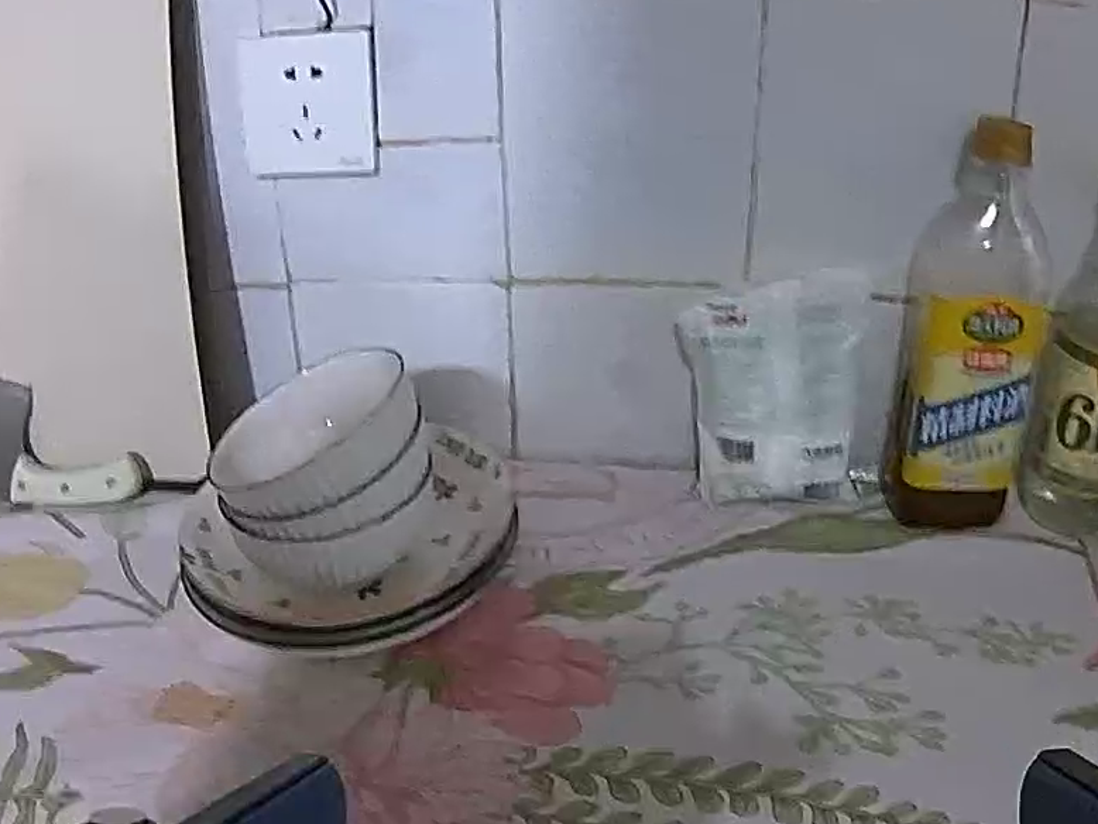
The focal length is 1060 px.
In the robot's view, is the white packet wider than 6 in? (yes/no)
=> No.
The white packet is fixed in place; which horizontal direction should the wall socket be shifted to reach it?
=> Right.
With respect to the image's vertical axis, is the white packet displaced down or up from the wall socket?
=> Down.
